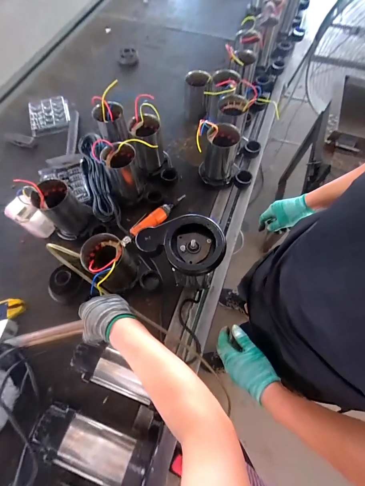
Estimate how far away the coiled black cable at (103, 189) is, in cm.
75.3
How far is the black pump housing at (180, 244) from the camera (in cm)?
46.6
